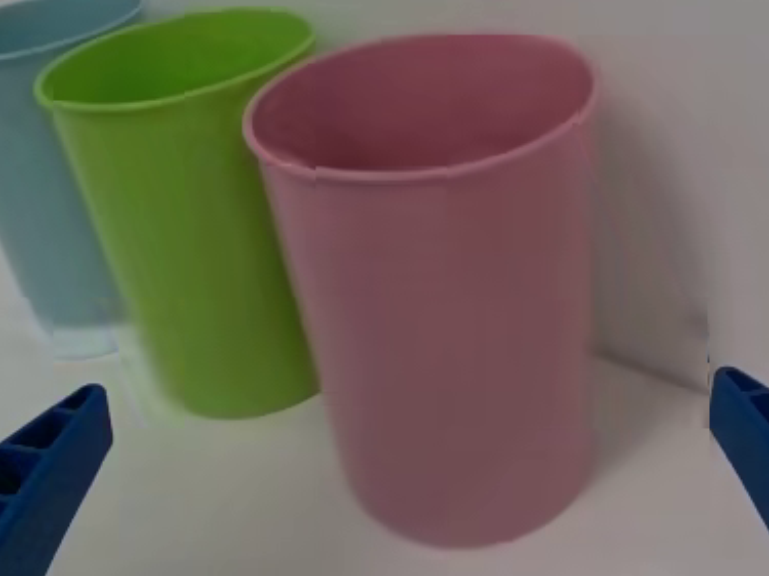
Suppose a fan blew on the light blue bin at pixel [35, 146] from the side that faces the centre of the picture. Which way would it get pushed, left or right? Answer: Left.
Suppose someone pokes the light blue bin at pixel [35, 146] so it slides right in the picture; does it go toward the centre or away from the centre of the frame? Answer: Toward the centre.
